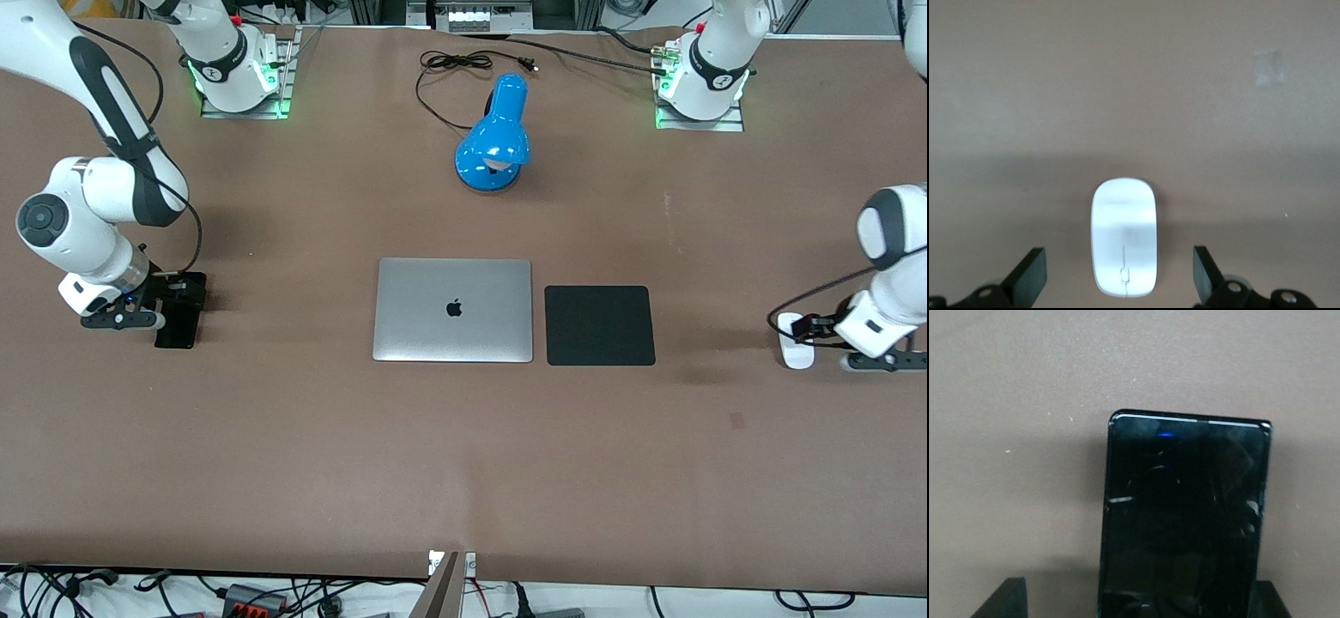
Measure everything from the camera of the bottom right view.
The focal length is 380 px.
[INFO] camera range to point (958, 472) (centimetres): 18.6
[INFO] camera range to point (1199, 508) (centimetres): 15.7
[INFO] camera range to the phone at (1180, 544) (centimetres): 16.0
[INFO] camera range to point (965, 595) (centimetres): 19.5
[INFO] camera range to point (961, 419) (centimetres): 18.3
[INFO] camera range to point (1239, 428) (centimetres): 15.1
